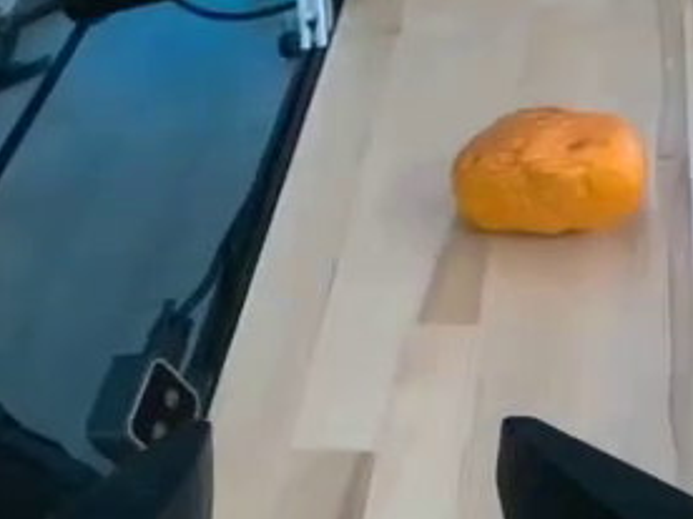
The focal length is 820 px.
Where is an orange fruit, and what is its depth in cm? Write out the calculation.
Pixel: (546, 171)
Endpoints: (453, 170), (646, 170)
Size in the image = 646 - 453 = 193 px
Actual size ~ 8.9 cm
Depth = focal length * actual size / size in the image = 820 * 8.9 / 193 = 37.8 cm
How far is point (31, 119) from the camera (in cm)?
242.6
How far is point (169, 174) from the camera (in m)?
1.987
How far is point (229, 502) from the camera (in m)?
0.382
